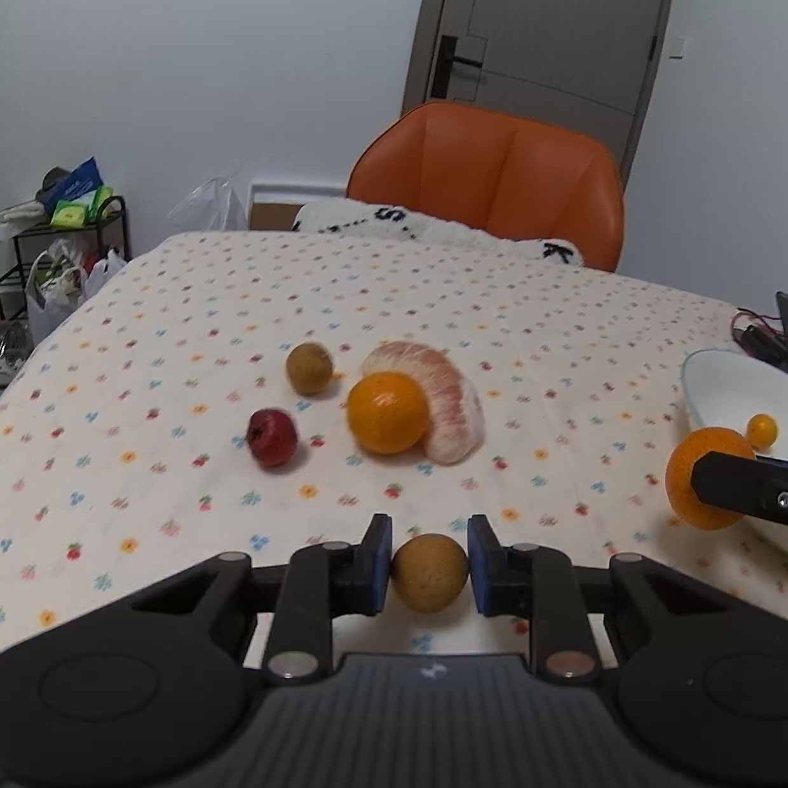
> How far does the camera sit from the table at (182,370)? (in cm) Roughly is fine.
24
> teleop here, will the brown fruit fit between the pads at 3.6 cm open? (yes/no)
yes
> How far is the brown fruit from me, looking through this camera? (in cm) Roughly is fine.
13
